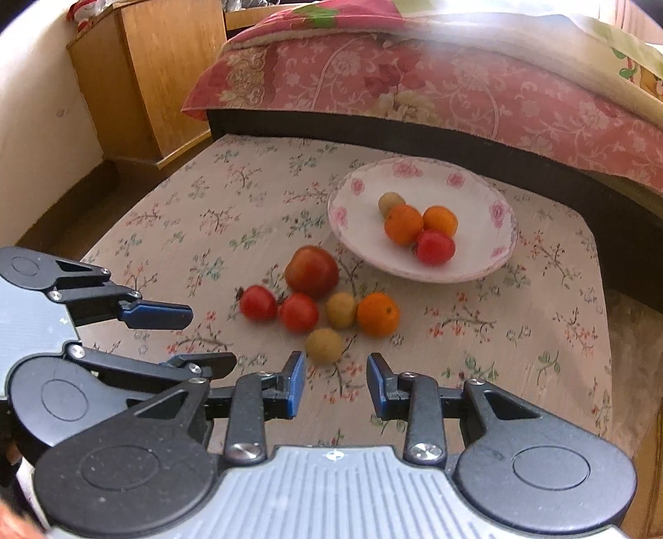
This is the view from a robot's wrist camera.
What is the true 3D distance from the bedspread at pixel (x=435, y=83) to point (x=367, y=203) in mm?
188 mm
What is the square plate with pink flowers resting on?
The plate is oval, not square; it's on a table with a floral cover.
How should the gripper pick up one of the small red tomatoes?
Close the jaws gently around its sides so it doesn't get squashed or roll away.
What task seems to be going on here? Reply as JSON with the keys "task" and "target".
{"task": "moving small fruits and vegetables with a gripper", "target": "plate"}
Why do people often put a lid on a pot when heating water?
A lid keeps the heat in, so the water boils faster and uses less energy.
